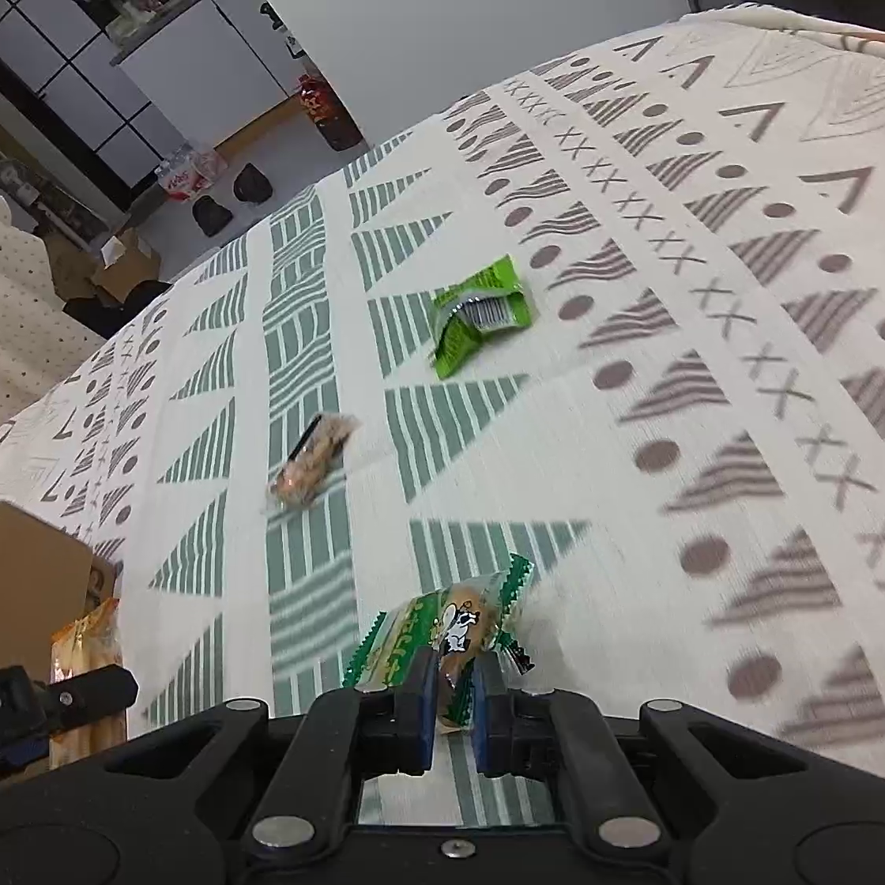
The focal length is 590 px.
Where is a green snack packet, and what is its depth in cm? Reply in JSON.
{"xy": [487, 303], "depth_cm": 26.8}
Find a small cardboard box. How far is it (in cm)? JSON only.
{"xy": [21, 578], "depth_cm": 26.8}
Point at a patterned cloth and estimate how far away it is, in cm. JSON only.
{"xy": [772, 439], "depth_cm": 19.8}
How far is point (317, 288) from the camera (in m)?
0.383
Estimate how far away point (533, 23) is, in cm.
101.3
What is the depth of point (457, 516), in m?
0.246
